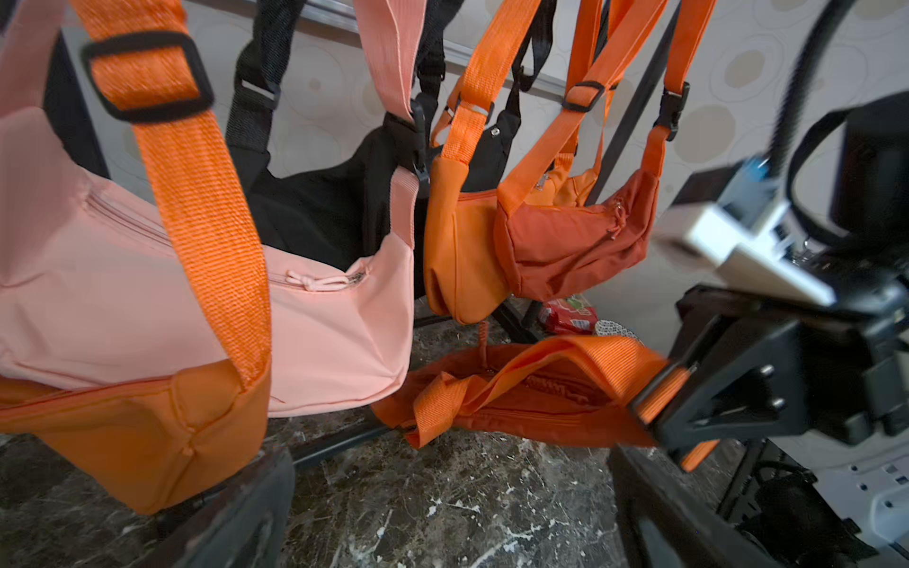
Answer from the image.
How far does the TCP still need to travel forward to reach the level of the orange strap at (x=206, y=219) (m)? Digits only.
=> 0.039
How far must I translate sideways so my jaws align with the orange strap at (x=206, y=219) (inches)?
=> 3.1 to the left
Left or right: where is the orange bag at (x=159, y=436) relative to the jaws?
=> left
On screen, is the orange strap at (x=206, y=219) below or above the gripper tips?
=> above
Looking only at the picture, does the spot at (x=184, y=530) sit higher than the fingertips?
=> no
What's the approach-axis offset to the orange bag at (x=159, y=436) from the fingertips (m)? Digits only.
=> 0.023
